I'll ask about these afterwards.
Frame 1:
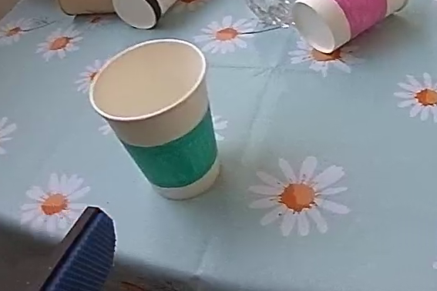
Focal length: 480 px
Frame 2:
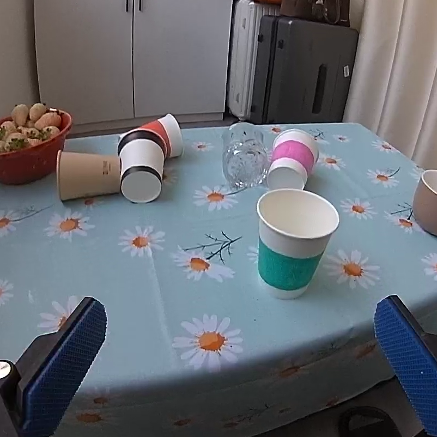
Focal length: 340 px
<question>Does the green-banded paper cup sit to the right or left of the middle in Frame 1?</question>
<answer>Left</answer>
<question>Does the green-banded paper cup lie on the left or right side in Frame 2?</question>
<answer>Right</answer>
